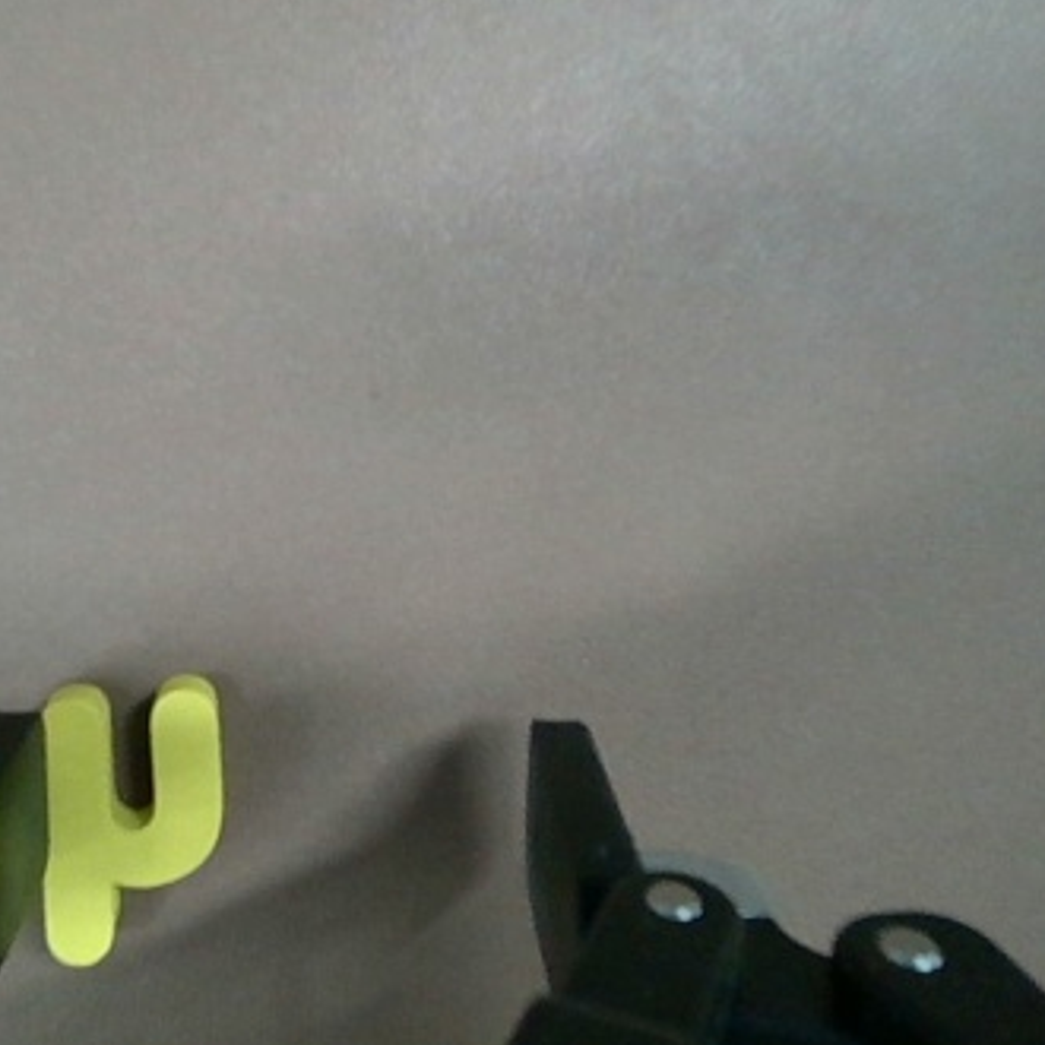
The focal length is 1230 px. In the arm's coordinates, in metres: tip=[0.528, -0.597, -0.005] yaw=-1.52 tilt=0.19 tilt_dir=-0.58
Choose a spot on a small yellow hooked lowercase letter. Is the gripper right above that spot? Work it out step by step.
Small yellow hooked lowercase letter: at (83, 834)
Where the gripper would land: (284, 809)
Error right in the image ≈ -0.025 m
Error up in the image ≈ -0.001 m
Image right, in the arm's axes = (cos(yaw), sin(yaw)) = (cos(-1.52), sin(-1.52)) = (0.051, -0.999)
Image up, in the arm's axes = (-sin(yaw), cos(yaw)) = (0.999, 0.051)
Move = error right · image right + error up · image up = -0.025 · (0.051, -0.999) + (-0.001) · (0.999, 0.051) = (-0.002, 0.025) m
Target = tip + move = (0.528, -0.597) + (-0.002, 0.025) = (0.526, -0.572) m
Length of the move = √((-0.002)² + 0.025²) = 0.025 m
Lined up (within 0.02 m)? 0.025 ≥ 0.02, so no
